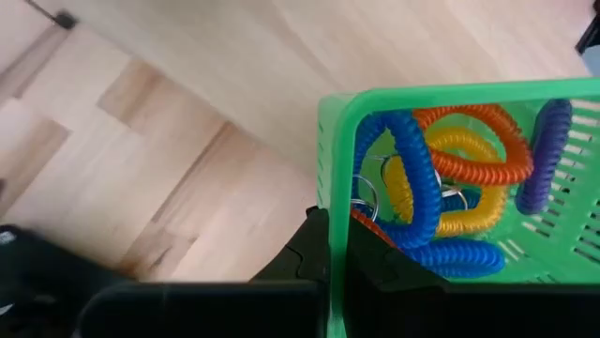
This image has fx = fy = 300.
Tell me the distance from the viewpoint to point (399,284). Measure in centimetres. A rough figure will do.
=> 6
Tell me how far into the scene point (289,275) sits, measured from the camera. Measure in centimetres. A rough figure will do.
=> 6
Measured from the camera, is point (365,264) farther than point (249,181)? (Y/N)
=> N
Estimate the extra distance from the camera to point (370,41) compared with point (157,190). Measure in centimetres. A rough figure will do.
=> 5
